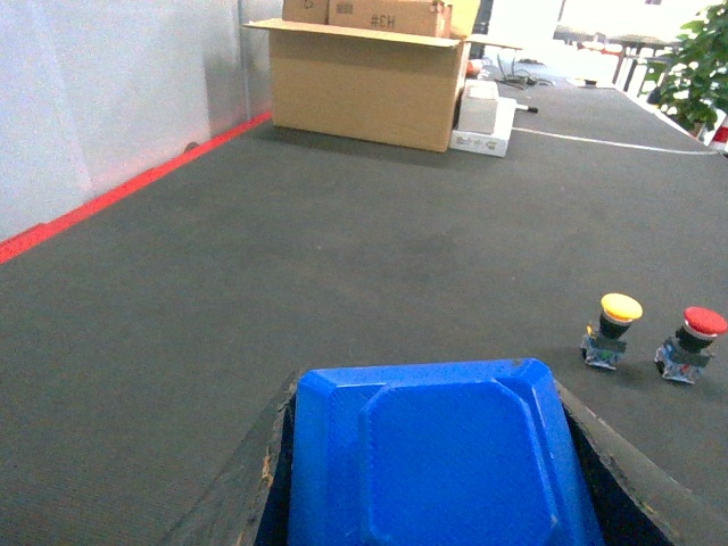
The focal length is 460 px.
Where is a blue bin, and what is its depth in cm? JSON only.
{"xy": [423, 454], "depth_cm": 7.0}
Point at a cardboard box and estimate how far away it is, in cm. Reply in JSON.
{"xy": [316, 17], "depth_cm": 106.3}
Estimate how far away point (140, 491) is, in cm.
35.1
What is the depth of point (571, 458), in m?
0.079
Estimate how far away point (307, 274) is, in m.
0.619
